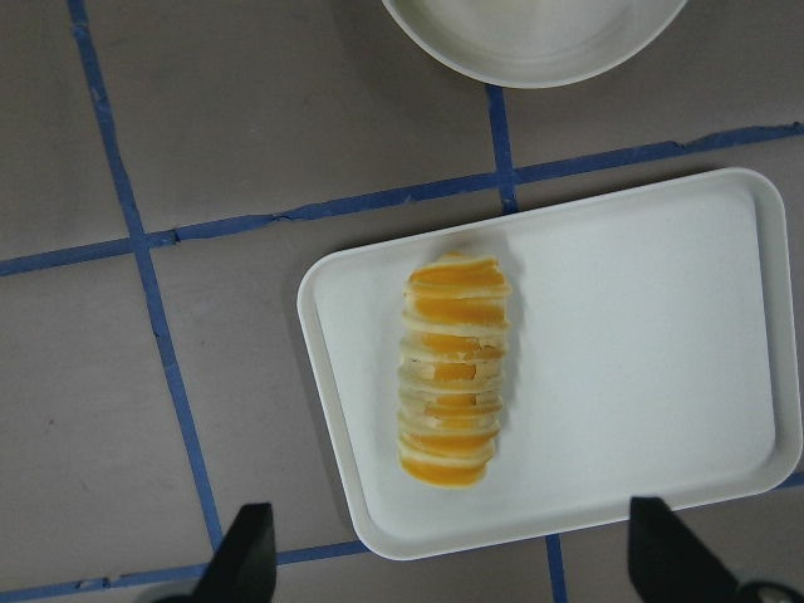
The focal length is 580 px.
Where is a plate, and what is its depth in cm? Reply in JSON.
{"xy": [651, 377], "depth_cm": 39.1}
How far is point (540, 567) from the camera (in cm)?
42.6
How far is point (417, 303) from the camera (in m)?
0.35
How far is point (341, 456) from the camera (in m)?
0.40
